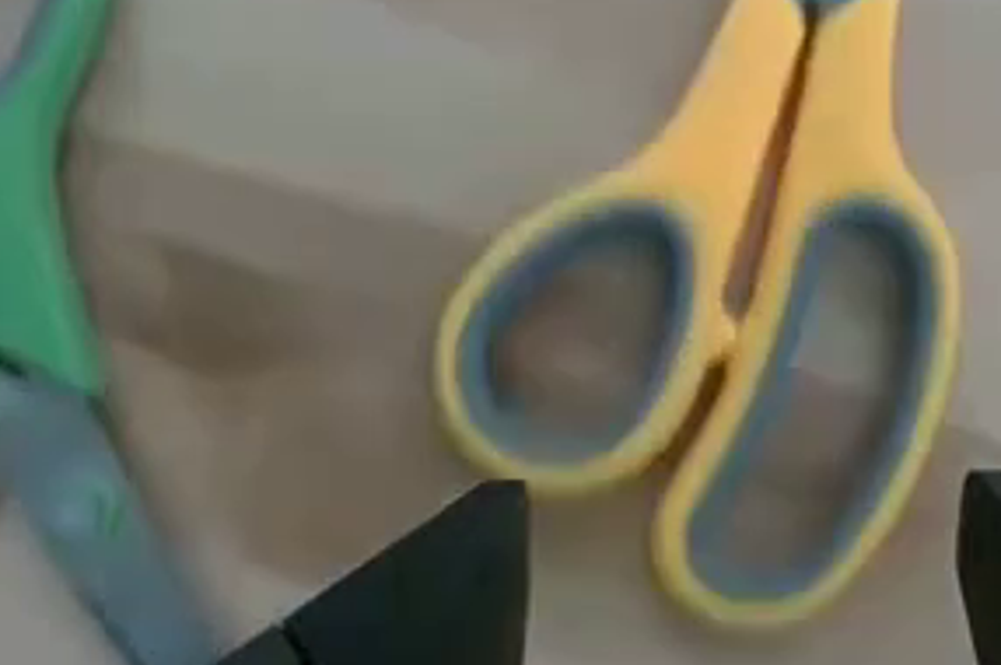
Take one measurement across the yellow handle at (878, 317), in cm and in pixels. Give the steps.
True span ≈ 3.2 cm
Edges: (757, 278), (957, 343)
Apparent span = √((957 - 757)² + (343 - 278)²) = 210 px
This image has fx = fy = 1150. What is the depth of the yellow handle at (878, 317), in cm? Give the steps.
Depth = focal length · true span / apparent span = 1150 · 3.2 / 210 = 17.5 cm
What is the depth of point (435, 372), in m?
0.18
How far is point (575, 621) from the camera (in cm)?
17.7
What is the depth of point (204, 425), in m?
0.17
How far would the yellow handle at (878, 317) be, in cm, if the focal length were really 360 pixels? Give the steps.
Depth = focal length · true span / apparent span = 360 · 3.2 / 210 = 5.5 cm
